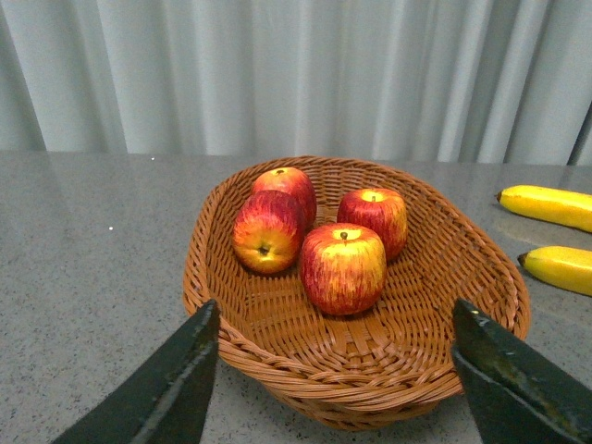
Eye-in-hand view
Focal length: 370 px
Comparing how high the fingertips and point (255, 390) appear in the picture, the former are higher.
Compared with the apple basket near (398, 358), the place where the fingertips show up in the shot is higher.
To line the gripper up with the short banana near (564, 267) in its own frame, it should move 24.3 cm to the right and 13.4 cm down.
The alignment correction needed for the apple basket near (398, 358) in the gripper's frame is 6.3 cm to the right and 13.9 cm down.
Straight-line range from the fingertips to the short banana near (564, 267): 34.1 cm.
